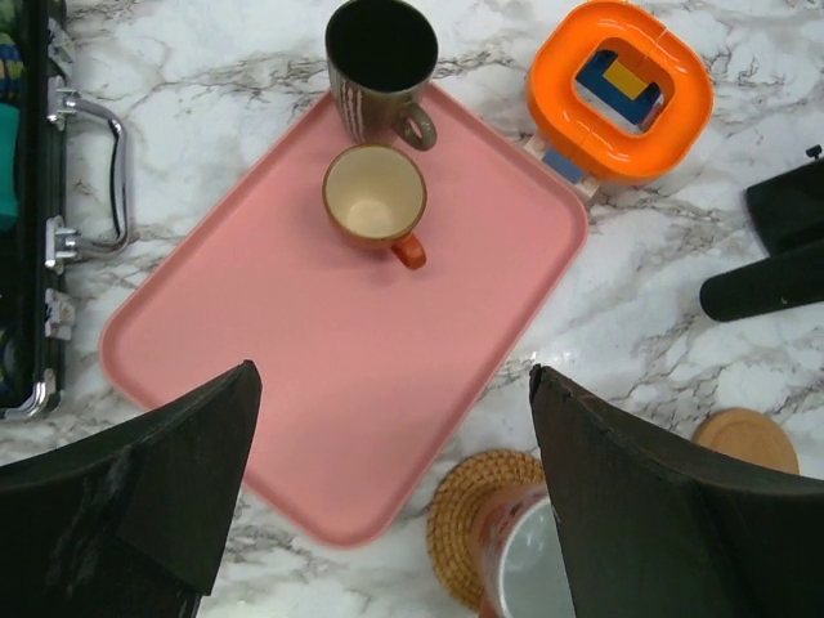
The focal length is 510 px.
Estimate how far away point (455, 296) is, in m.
0.365
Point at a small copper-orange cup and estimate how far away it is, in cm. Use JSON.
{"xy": [376, 197], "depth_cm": 31.5}
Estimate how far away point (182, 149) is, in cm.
35.7
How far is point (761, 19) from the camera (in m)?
0.465
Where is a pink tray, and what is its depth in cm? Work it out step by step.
Position in the image: (348, 348)
Edges: (225, 198), (481, 392)
Size in pixels = sqrt((481 - 225)^2 + (392 - 198)^2) = 321 px
Actual size: about 22.0 cm
Depth = focal length * actual size / size in pixels = 510 * 22.0 / 321 = 35.0 cm
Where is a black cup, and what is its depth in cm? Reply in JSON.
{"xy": [380, 65], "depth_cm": 33.1}
